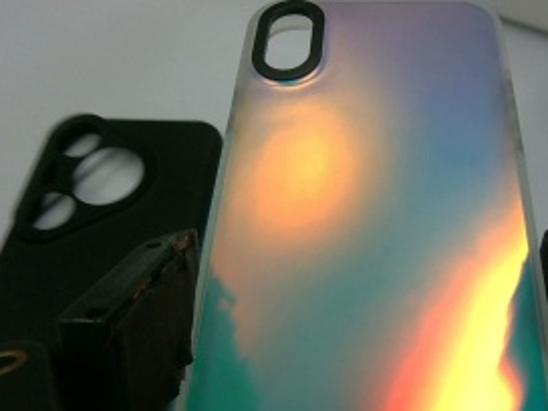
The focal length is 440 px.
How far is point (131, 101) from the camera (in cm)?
21.2
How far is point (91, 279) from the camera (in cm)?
15.8
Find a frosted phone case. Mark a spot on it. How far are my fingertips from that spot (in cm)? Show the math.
Where the fingertips would meet: pixel (363, 271), depth ≈ 11.4 cm
Frosted phone case: pixel (369, 377), depth ≈ 7.8 cm
Ahead = object depth − fingertip depth = 7.8 − 11.4 = -3.6 cm
Right of the fingertips ≈ -0.2 cm
Down from the fingertips ≈ 1.7 cm
Straight-line distance = √(ahead² + right² + down²) = √((-3.6)² + (-0.2)² + 1.7²) = 4.0 cm
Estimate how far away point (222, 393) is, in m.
0.08
